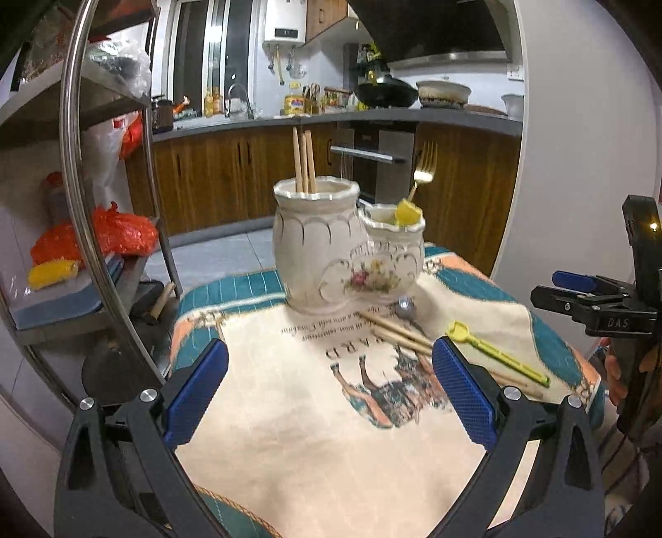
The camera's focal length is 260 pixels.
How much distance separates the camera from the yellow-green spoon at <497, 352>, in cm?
Roughly 21.2 centimetres from the viewpoint.

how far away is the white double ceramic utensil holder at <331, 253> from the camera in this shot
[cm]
Maybe 23.1 centimetres.

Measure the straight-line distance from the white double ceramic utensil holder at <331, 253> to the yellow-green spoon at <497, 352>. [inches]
It's about 7.9 inches.

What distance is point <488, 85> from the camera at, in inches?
The depth is 31.0 inches.

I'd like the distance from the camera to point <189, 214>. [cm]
Roughly 147.3 centimetres from the viewpoint.

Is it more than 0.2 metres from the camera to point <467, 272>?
yes

